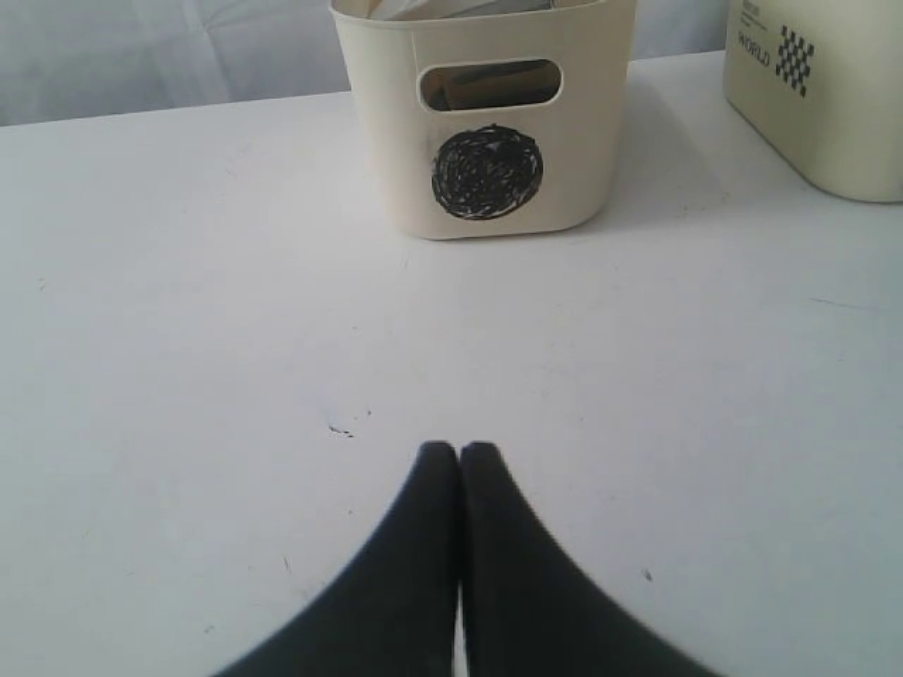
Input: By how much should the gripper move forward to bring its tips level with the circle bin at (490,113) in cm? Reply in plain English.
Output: The circle bin at (490,113) is 26.3 centimetres ahead.
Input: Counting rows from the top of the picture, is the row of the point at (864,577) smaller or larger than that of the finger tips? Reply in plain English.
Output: The row number is larger for the point at (864,577).
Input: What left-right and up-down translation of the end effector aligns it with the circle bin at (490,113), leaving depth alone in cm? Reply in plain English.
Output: Needs 1.9 centimetres right and 4.0 centimetres up to point at the circle bin at (490,113).
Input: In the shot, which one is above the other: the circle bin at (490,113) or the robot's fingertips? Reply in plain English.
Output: The circle bin at (490,113) appears above the robot's fingertips in the shot.
